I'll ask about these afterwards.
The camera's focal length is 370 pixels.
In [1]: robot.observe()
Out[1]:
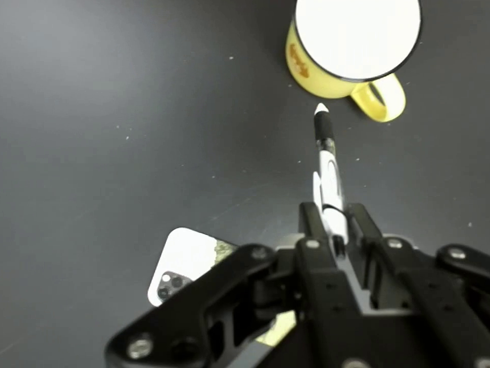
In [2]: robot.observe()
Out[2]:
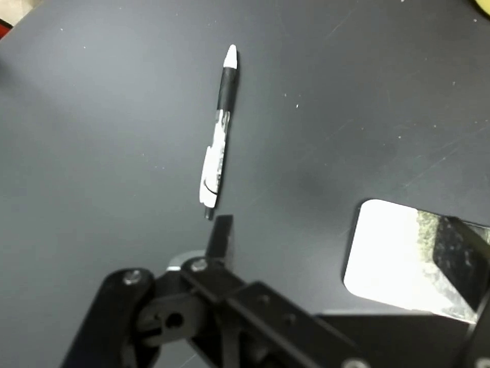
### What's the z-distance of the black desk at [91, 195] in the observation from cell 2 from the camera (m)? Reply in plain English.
The black desk at [91, 195] in the observation from cell 2 sits about 0.315 m away.

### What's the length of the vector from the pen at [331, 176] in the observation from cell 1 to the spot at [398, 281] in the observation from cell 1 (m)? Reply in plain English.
About 0.083 m, straight-line.

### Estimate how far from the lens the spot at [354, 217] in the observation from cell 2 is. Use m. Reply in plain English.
Somewhere near 0.292 m.

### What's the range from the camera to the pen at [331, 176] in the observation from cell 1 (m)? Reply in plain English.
It's 0.179 m away.

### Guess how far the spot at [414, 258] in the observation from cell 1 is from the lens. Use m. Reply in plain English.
Estimated at 0.116 m.

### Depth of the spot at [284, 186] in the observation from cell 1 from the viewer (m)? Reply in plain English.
Maybe 0.352 m.

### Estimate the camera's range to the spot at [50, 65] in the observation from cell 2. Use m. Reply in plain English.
Roughly 0.325 m from the viewpoint.

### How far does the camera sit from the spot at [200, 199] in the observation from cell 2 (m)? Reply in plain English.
I'd say 0.304 m.

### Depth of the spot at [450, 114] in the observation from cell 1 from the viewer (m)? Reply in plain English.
0.355 m.

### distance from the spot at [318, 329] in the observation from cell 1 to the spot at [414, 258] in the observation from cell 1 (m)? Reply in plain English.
Close to 0.054 m.

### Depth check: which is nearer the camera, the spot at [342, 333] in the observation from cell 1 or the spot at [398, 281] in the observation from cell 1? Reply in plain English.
It looks like the spot at [342, 333] in the observation from cell 1 is nearer.

